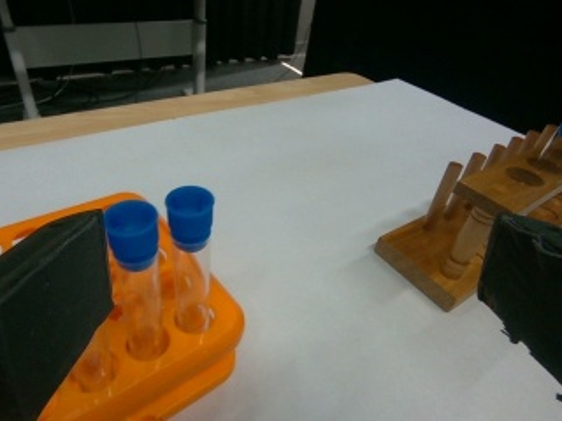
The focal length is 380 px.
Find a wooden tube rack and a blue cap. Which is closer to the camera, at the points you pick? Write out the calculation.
Wooden tube rack: at (432, 249), depth ≈ 27.7 cm
Blue cap: at (130, 216), depth ≈ 11.8 cm
Compare the depths: 11.8 < 27.7
Closer to the camera: blue cap
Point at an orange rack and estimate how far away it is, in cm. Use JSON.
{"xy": [155, 386], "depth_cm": 15.0}
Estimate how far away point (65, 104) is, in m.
1.774
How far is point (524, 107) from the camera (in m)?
0.908
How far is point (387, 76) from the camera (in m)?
1.241
